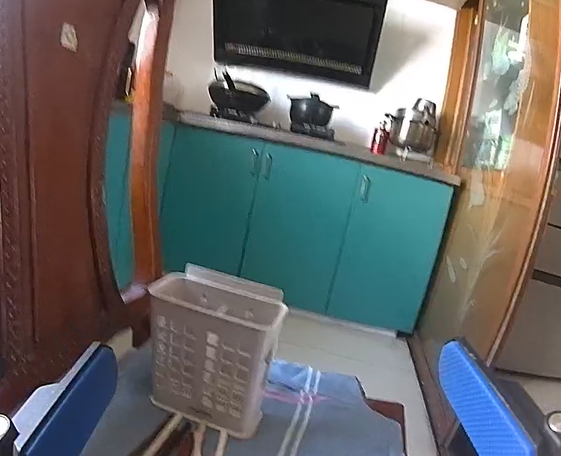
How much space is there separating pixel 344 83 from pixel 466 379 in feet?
6.949

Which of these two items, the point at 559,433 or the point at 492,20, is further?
the point at 492,20

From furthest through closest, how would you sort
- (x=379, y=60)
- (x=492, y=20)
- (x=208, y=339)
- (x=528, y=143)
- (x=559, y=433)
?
1. (x=379, y=60)
2. (x=492, y=20)
3. (x=528, y=143)
4. (x=208, y=339)
5. (x=559, y=433)

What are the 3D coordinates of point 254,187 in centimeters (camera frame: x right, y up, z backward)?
(-11.5, 17.9, -169.8)

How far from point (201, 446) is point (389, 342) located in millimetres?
1466

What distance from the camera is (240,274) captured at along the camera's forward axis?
5.823 feet

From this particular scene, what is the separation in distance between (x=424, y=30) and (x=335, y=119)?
798 millimetres

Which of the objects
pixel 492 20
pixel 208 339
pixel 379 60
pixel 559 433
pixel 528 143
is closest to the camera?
pixel 559 433

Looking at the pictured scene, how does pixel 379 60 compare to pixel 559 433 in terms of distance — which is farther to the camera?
pixel 379 60

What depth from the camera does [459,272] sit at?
1364 mm

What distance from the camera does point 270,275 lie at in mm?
1759

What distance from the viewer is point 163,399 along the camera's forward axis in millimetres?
431

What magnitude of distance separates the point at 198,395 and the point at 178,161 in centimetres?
145.2

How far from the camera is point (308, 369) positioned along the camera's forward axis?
21.29 inches

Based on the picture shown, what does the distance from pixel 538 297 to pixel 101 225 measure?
5.647 feet

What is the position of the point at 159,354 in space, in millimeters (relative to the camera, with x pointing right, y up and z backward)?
(-141, -147, -417)

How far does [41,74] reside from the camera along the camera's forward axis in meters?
0.297

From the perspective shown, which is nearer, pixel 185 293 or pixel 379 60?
pixel 185 293

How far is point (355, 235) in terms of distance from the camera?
1.673 metres

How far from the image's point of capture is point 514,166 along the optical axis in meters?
1.042

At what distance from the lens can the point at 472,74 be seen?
165.9 cm

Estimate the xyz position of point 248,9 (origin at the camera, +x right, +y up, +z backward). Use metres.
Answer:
(-0.170, 1.177, -1.831)

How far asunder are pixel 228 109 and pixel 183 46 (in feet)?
2.174
